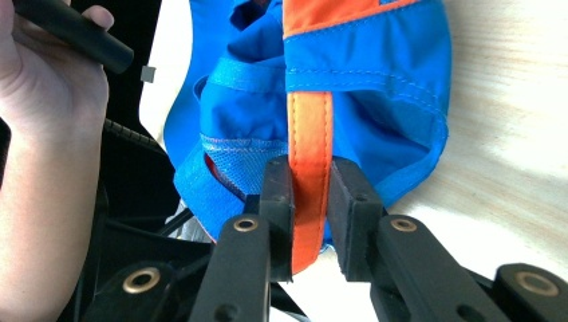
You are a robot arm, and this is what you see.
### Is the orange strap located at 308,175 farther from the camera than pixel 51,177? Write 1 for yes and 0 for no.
0

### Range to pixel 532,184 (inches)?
3.9 inches

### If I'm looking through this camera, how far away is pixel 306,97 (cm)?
9.0 centimeters

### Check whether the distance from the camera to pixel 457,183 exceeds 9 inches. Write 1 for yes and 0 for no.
0

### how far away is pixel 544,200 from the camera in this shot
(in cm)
9.6 centimeters

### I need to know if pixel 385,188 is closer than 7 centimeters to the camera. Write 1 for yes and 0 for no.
0

